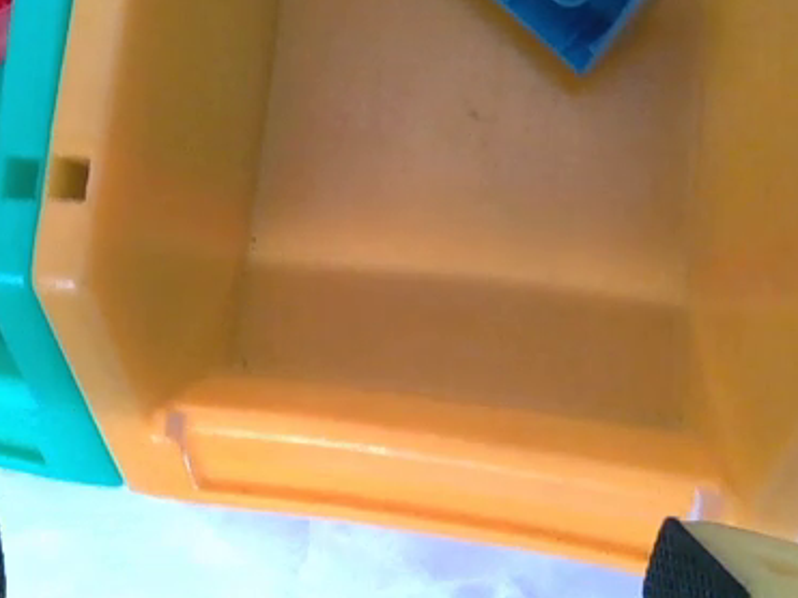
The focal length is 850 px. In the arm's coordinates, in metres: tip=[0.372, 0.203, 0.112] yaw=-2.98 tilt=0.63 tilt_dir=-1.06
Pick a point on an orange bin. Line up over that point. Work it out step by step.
Orange bin: at (375, 267)
Spot straight below the gripper: (402, 487)
Gap right in the image ~ -0.011 m
Gap up in the image ~ 0.044 m
Image right, in the arm's axes = (cos(yaw), sin(yaw)) = (cos(-2.98), sin(-2.98)) = (-0.987, -0.161)
Image up, in the arm's axes = (-sin(yaw), cos(yaw)) = (0.161, -0.987)
Move = gap right * image right + gap up * image up = -0.011 * (-0.987, -0.161) + 0.044 * (0.161, -0.987) = (0.018, -0.042) m
Target = tip + move = (0.372, 0.203) + (0.018, -0.042) = (0.390, 0.161) m
Length of the move = sqrt(0.018**2 + (-0.042)**2) = 0.046 m
Lined up before the move (within 0.02 m)? 0.046 >= 0.02, so no
